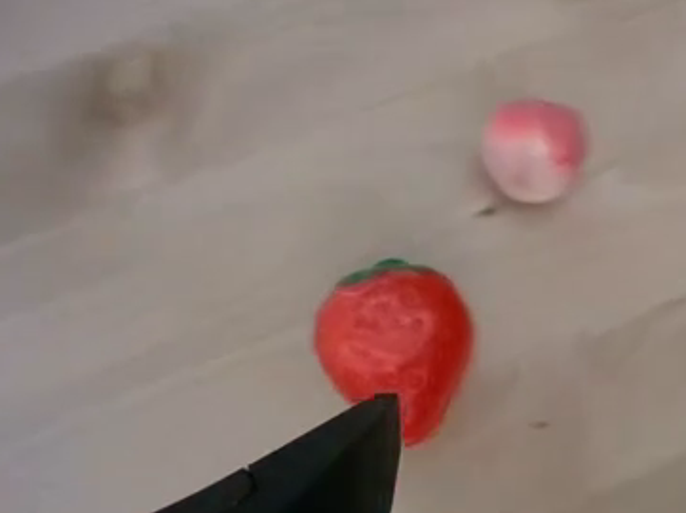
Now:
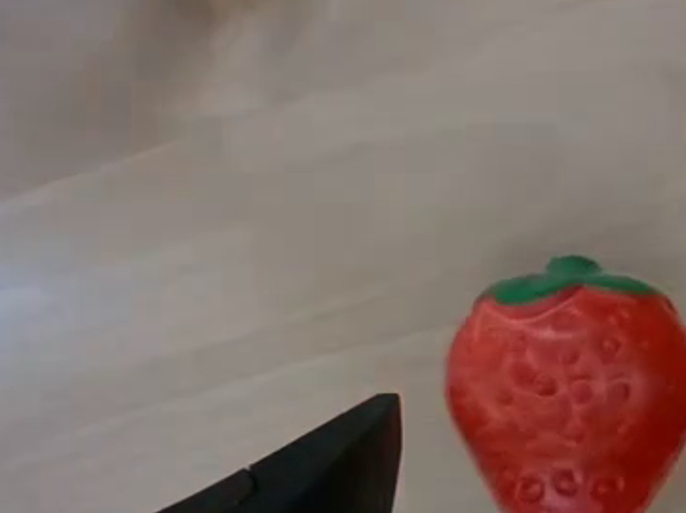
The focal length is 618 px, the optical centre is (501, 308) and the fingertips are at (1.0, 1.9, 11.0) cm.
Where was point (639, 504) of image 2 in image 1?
[442, 395]
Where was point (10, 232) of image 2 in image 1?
out of view
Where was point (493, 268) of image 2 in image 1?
[339, 270]
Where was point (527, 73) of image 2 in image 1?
[348, 148]
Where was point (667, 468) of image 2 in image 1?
[458, 373]
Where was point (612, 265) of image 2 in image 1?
[414, 261]
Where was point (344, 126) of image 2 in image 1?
[229, 189]
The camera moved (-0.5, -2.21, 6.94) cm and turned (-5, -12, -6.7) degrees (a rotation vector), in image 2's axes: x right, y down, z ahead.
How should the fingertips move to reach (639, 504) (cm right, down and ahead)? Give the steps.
Match in image 1: (442, 395)
Lens distortion: small
Corrected for the turn = (442, 395) rotated by (5, 12, 6.7) degrees = (565, 341)
Disparity in y = 341 − 504 = -163 px
Pixels from centre = 341 − 308 = 33 px
Depth = (focal length × move down − pixels from centre × move ahead) / disparity = (618 × (-2.21) − 33 × 6.94) / (-163) = (-1365.78 − 229.02) / (-163) = -1594.8 / (-163) = 9.8 cm
Right of the camera = (x − centre x) × depth / focal length = (639 − 501) × 9.8 / 618 = 2.2 cm
Down from the camera = (y − centre y) × depth / focal length = (504 − 308) × 9.8 / 618 = 3.1 cm
Offset = (right, down, depth) − fingertips = (2.2, 3.1, 9.8) − (1.0, 1.9, 11.0) = (1.2, 1.2, -1.2) cm
Would the fingertips close on that exact spot? yes
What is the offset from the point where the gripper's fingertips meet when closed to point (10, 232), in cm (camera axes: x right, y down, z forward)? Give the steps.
Match in image 1: out of view, so can't triangulate
Depth by eye ≈ 14.2 cm
Right of the camera ≈ -11.5 cm
Down from the camera ≈ -1.8 cm
Offset = (right, down, depth) − fingertips = (-11.5, -1.8, 14.2) − (1.0, 1.9, 11.0) = (-12.5, -3.7, 3.2) cm
Would the fingertips close on that exact spot? no
